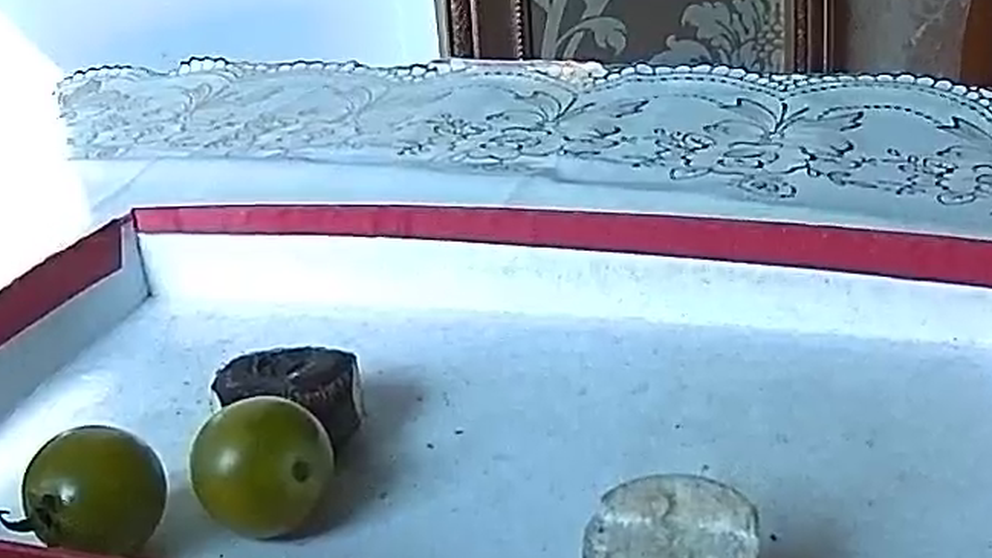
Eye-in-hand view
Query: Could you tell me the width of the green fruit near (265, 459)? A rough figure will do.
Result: About 3 cm
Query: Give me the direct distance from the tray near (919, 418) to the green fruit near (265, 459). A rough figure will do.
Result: About 17 cm
